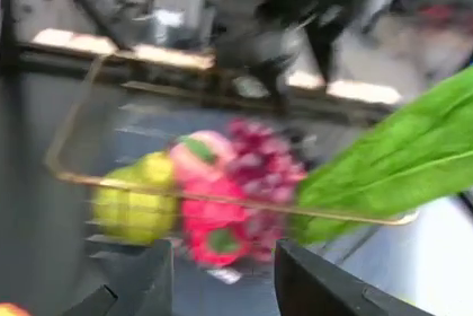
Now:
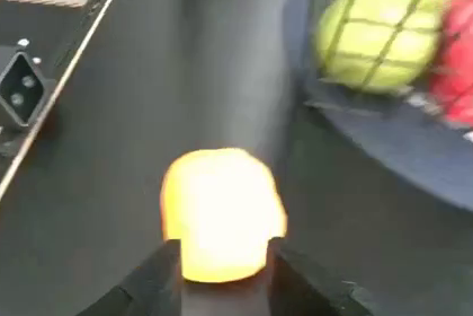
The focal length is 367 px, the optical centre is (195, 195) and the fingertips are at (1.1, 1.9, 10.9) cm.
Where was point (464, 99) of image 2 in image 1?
[200, 246]
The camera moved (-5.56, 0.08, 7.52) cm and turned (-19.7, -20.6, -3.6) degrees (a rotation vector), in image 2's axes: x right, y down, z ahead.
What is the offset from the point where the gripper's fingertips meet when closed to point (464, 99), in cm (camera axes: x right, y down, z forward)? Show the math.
In image 1: (200, 246)
Lens distortion: small
Corrected for the turn = (200, 246) rotated by (19.7, 20.6, 3.6) degrees = (342, 121)
Shift in x = 342 − 464 = -122 px
Pixels from centre = 342 − 195 = 147 px
Depth = (focal length × move right − pixels from centre × move ahead) ÷ shift = (367 × (-5.56) − 147 × 7.52) ÷ (-122) = (-2040.52 − 1105.44) ÷ (-122) = -3145.96 ÷ (-122) = 25.8 cm
Right of the camera ≈ 19.2 cm
Down from the camera ≈ -6.8 cm
From the fingertips = (right, down, depth) − fingertips = (19.2, -6.8, 25.8) − (1.1, 1.9, 10.9) = (18.1, -8.7, 14.9) cm
Between the fingers? no
